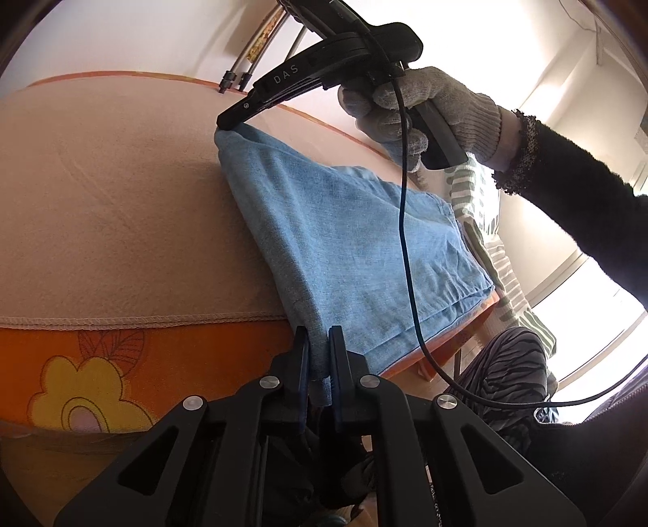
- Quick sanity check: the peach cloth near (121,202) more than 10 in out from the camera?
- no
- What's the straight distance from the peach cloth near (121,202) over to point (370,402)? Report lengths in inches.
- 7.3 in
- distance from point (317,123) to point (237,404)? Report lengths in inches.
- 26.2 in
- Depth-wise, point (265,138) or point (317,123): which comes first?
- point (265,138)
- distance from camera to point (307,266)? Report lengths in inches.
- 5.8 in
